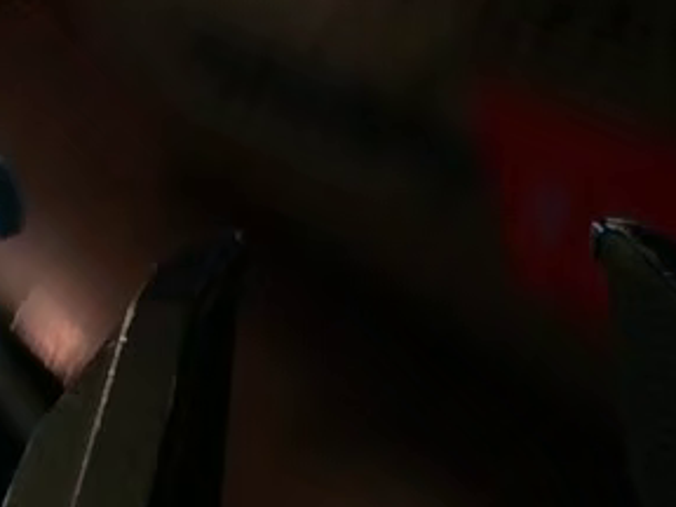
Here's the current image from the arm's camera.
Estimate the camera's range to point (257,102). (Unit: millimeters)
297 millimeters or so.
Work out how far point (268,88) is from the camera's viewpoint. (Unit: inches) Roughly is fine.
Point (268,88) sits about 11 inches away.
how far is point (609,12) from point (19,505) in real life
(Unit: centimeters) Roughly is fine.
13 centimeters
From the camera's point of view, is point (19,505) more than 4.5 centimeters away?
Yes
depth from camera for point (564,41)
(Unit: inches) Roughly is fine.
Point (564,41) sits about 7 inches away.
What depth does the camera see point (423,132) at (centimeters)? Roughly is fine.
23 centimeters.
